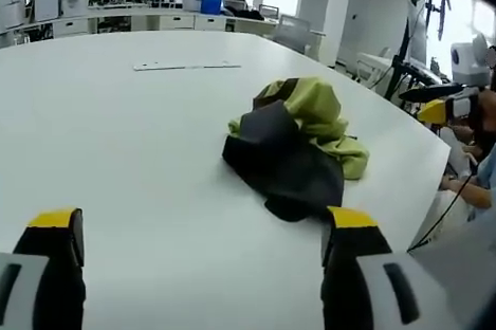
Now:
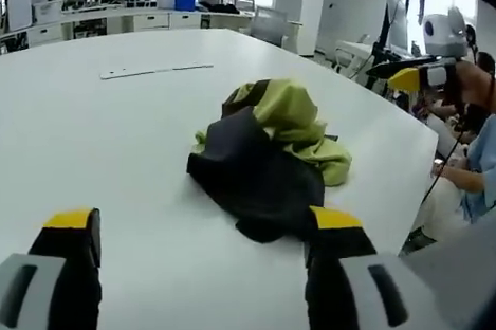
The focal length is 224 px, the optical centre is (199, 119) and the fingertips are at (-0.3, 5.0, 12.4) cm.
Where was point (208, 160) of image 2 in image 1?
[246, 142]
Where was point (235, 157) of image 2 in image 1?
[269, 140]
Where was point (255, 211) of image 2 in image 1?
[283, 191]
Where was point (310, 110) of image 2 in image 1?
[334, 107]
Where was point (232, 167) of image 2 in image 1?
[265, 151]
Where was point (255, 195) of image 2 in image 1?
[283, 178]
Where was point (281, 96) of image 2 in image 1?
[310, 92]
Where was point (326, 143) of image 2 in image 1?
[346, 140]
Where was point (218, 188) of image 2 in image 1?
[250, 171]
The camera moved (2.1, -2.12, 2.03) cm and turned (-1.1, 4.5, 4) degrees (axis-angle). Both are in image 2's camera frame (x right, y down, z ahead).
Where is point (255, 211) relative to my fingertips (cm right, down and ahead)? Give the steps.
Same point in image 1: (283, 191)
Lens distortion: significant, but it mostly cancels in the depth
Corrected for the turn = (283, 191) rotated by (1.1, -4.5, -4) degrees = (268, 179)
Parallax in y = 179 − 211 = -32 px
Pixels from centre = 179 − 119 = 60 px
Depth = (focal length × move down − pixels from centre × move ahead) / parallax = (224 × (-2.12) − 60 × 2.03) / (-32) = (-474.88 − 121.8) / (-32) = -596.68 / (-32) = 18.6 cm
Right of the camera ≈ 5.1 cm
Down from the camera ≈ 8.4 cm
From the fingertips = (right, down, depth) − fingertips = (5.1, 8.4, 18.6) − (-0.3, 5.0, 12.4) = (5.4, 3.4, 6.2) cm
Would the fingertips close on that exact spot? no
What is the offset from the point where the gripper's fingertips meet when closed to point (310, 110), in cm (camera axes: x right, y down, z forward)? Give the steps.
Same point in image 1: (334, 107)
Lens distortion: too large to triangulate
Depth ≈ 24.1 cm
Right of the camera ≈ 13.1 cm
Down from the camera ≈ -1.0 cm
From the fingertips = (right, down, depth) − fingertips = (13.1, -1.0, 24.1) − (-0.3, 5.0, 12.4) = (13.4, -6.0, 11.7) cm
Would the fingertips close on that exact spot? no
